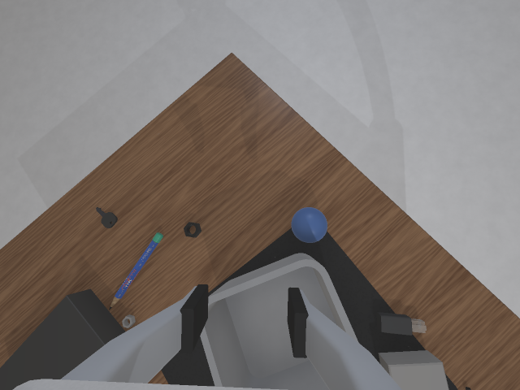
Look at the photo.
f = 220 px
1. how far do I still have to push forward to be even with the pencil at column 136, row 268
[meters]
0.130 m.
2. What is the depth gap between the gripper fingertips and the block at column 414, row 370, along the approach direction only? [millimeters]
66 mm.
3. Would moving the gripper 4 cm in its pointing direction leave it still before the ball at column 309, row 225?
Yes.
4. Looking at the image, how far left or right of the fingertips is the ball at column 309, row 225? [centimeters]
Right by 6.2 cm.
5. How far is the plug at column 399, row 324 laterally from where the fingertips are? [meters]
Right by 0.161 m.
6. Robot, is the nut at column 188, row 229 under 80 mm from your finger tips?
No.
